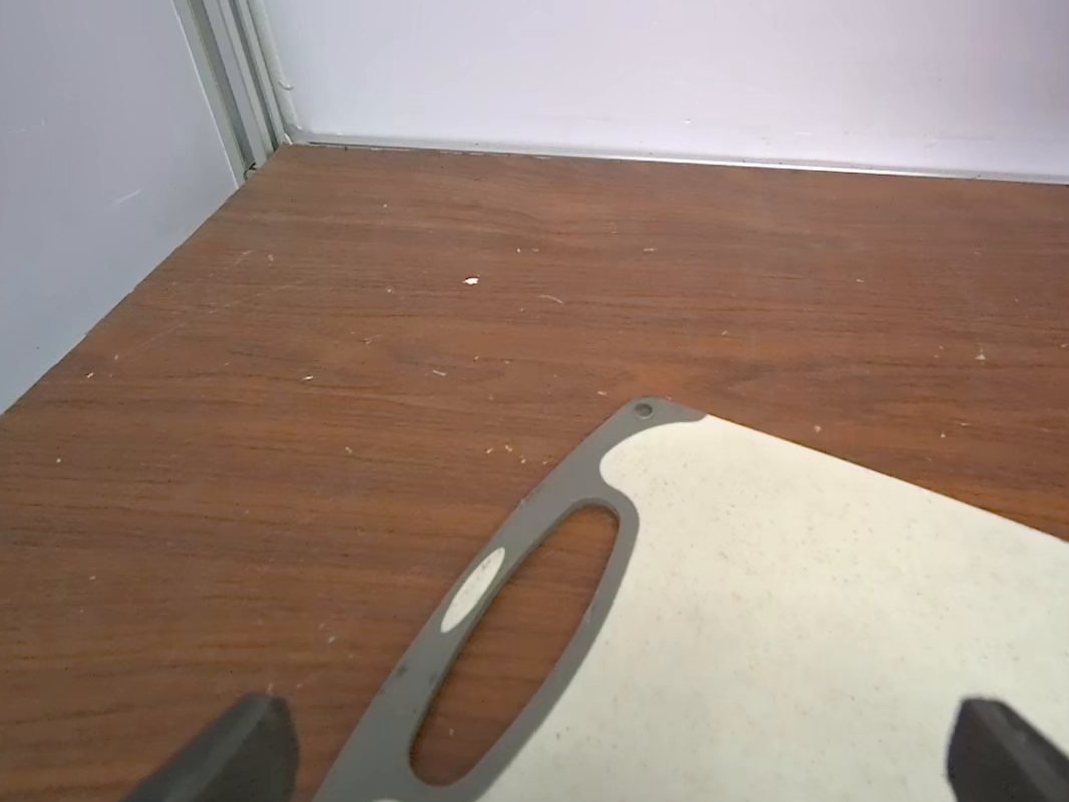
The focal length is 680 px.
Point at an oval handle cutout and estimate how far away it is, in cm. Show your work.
Location: (527, 626)
Opposite edges: (478, 622), (551, 668)
Span in the image = √((551 - 478)² + (668 - 622)²) = 86 px
Physical span ≈ 2.5 cm
Distance = focal length × physical span / span in the image = 680 × 2.5 / 86 = 19.8 cm
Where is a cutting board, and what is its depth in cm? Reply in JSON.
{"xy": [728, 739], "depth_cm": 17.7}
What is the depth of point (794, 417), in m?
0.264
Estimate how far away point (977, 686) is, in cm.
18.7
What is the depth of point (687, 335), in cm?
30.2
